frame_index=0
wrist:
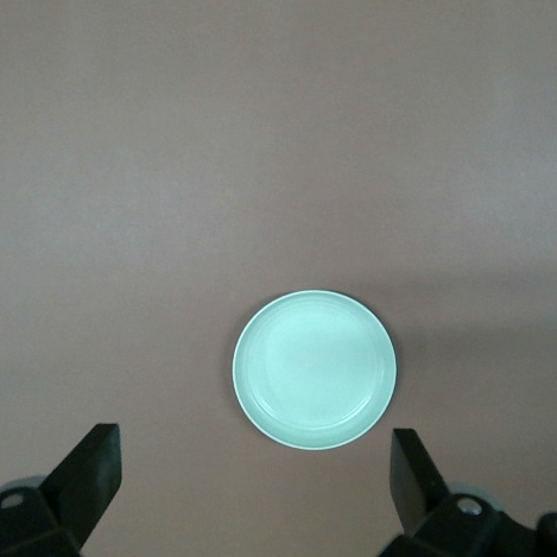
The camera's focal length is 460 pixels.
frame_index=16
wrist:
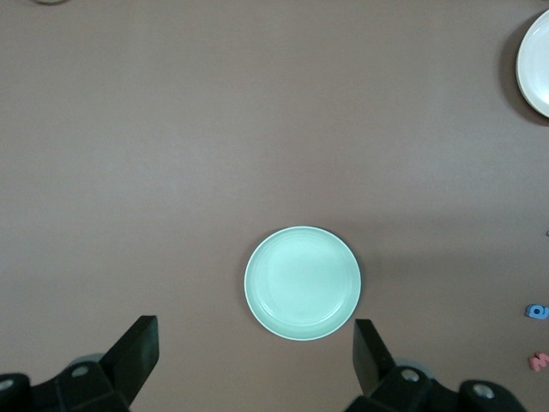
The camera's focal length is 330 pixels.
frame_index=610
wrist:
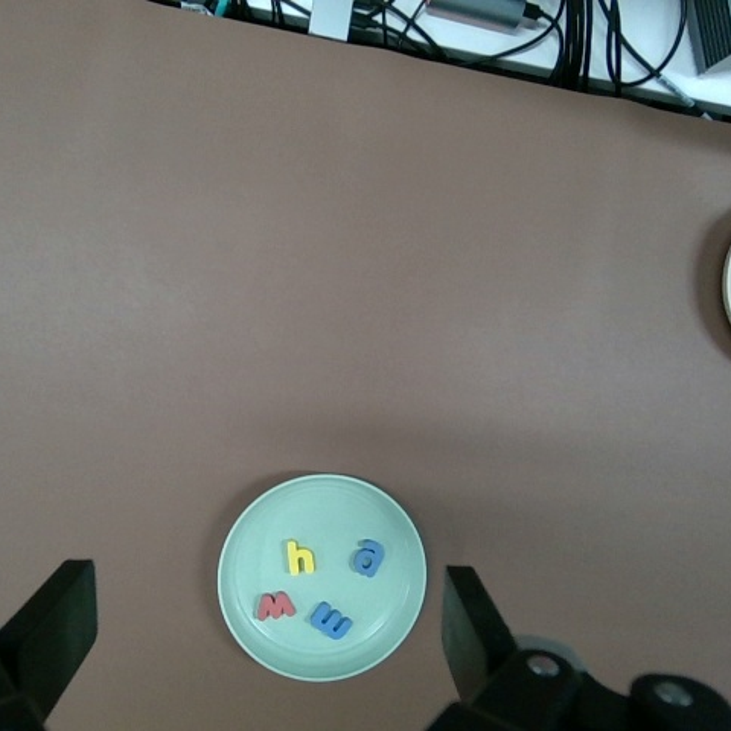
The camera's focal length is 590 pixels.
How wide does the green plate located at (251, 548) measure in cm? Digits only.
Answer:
20
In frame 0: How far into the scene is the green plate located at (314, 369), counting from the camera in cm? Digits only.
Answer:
58
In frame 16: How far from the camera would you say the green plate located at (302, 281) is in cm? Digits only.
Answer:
59
